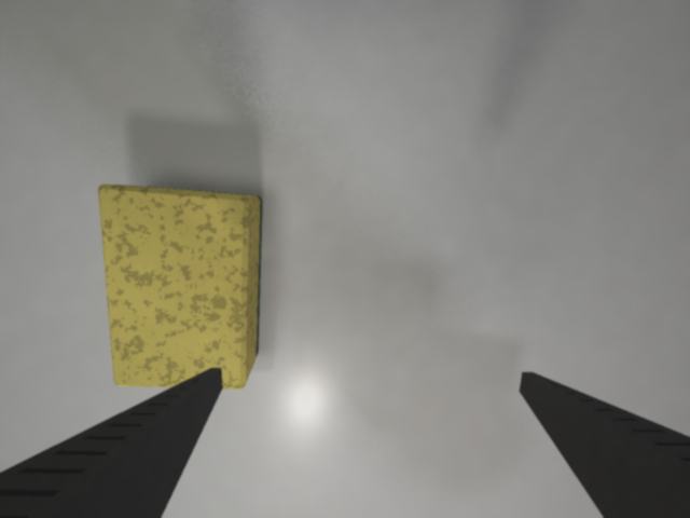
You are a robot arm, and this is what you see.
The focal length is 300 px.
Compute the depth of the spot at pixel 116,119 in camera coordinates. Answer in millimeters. 145 mm
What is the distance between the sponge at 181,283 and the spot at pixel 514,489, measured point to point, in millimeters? 260 mm
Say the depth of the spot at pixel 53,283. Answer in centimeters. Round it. 16 cm
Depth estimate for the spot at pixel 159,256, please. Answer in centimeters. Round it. 13 cm
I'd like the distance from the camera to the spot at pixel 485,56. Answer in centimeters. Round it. 15 cm
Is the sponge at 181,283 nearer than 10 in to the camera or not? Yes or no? Yes
